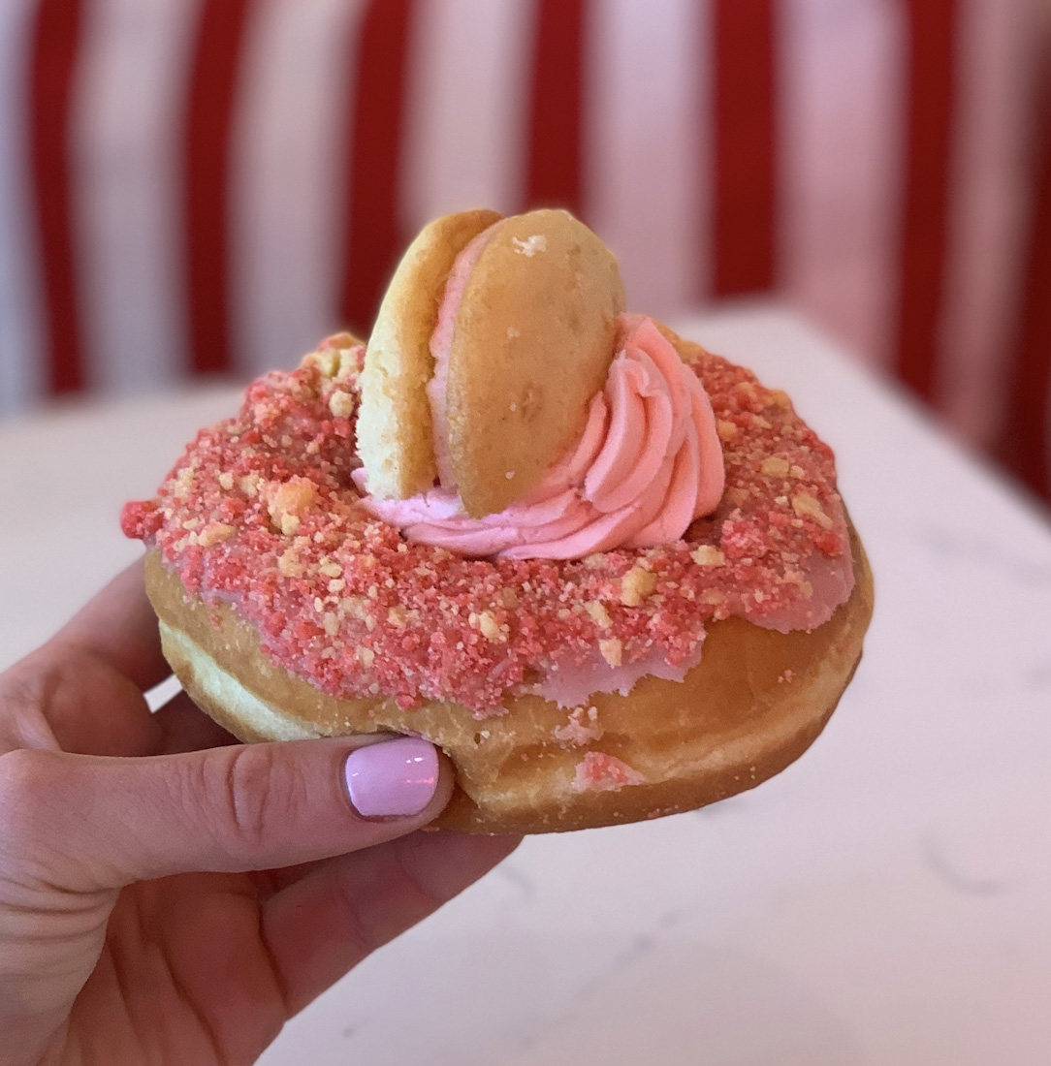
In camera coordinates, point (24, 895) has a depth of 23.2 centimetres.
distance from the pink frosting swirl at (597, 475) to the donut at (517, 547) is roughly 1.6 centimetres
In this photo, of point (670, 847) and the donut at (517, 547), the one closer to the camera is the donut at (517, 547).
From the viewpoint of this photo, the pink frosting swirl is 23.8 centimetres away.
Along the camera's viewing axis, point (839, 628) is 24.5 centimetres out.
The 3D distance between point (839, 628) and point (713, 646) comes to 2.3 centimetres.
